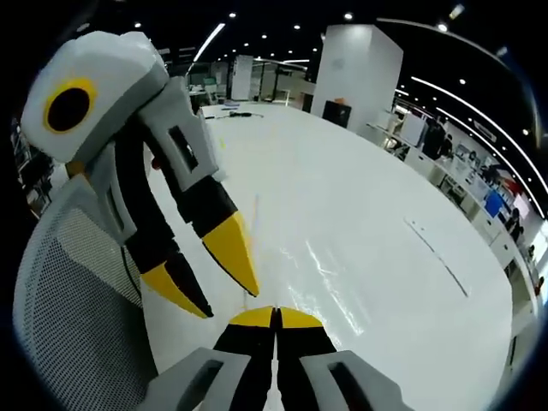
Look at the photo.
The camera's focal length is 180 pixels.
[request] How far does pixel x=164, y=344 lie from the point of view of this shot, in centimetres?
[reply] 14.4 cm
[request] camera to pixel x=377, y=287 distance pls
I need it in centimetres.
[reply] 24.4 cm
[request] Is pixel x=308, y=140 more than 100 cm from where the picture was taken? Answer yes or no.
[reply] No
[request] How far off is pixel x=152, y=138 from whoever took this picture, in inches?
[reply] 2.8 in
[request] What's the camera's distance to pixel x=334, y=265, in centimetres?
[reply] 26.8 cm
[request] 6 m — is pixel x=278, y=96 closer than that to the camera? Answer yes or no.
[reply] Yes
